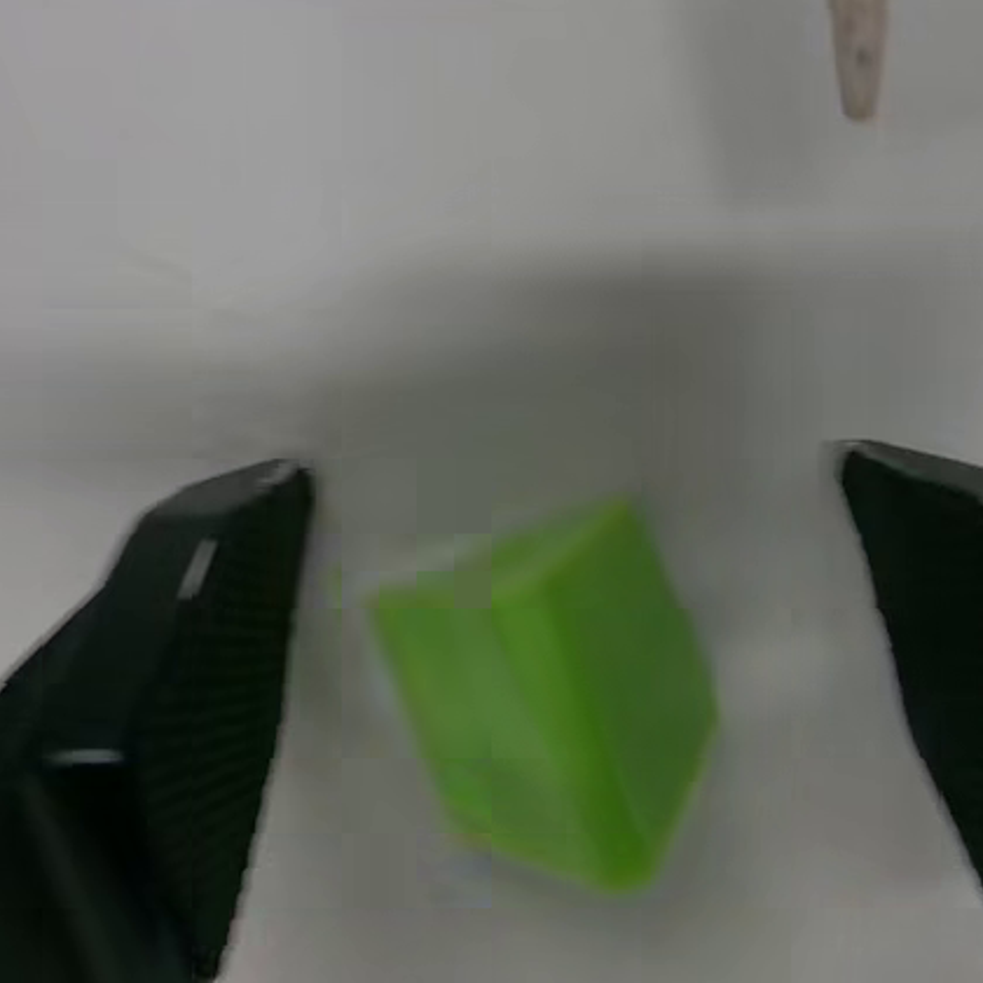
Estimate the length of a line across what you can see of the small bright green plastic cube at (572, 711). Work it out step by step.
True size: about 3.1 cm
Edge pixels: (431, 768), (703, 660)
Size in pixels = sqrt((703 - 431)^2 + (768 - 660)^2) = 293 px
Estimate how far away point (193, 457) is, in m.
0.101
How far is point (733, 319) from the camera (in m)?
0.099
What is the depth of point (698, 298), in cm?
9.9
